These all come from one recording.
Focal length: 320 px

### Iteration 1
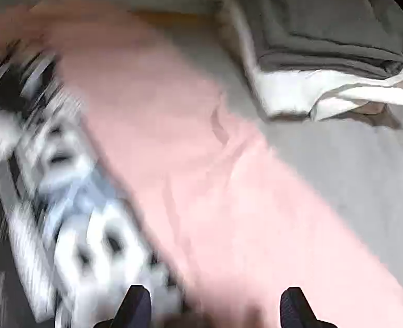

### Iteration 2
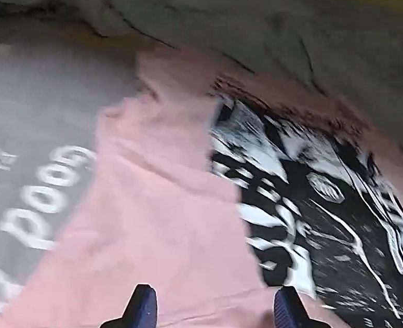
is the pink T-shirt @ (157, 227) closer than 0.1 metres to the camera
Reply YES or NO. NO
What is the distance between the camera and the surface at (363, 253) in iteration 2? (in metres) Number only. 0.219
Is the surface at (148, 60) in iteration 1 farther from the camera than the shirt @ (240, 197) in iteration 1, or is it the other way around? surface at (148, 60) in iteration 1
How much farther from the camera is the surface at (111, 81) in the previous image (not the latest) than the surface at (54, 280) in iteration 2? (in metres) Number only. 0.143
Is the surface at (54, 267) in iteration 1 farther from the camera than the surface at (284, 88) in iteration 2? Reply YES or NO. NO
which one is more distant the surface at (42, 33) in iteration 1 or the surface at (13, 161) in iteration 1 surface at (42, 33) in iteration 1
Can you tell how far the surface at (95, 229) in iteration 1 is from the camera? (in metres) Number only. 0.174
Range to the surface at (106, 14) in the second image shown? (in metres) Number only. 0.537
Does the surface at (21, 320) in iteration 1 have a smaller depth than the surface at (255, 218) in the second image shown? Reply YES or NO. YES
